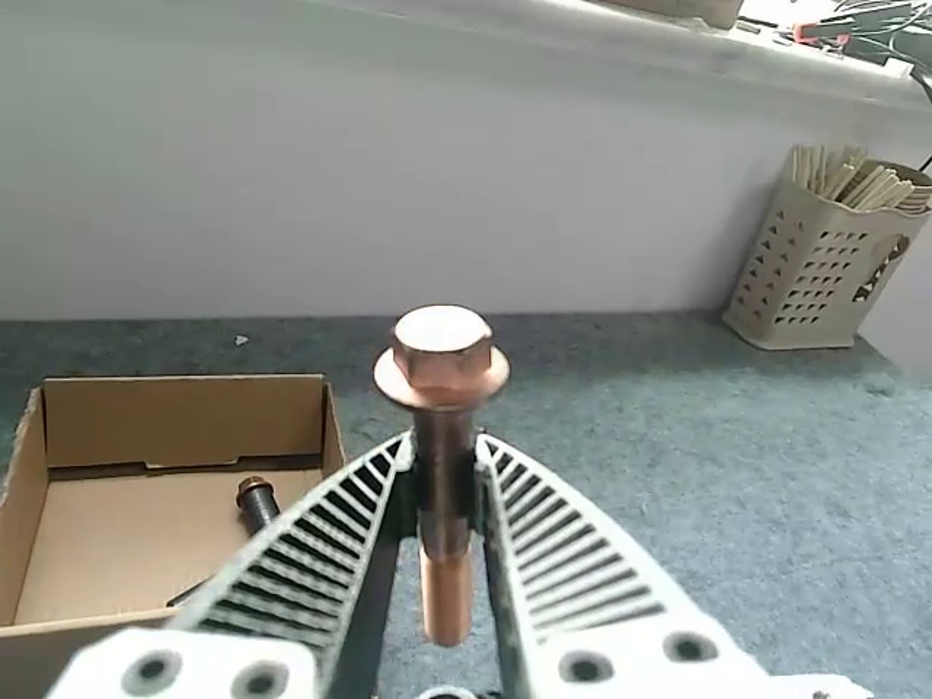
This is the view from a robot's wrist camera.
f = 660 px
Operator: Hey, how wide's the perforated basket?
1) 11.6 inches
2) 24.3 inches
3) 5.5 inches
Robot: 3
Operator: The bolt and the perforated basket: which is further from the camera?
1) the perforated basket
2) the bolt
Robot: 1
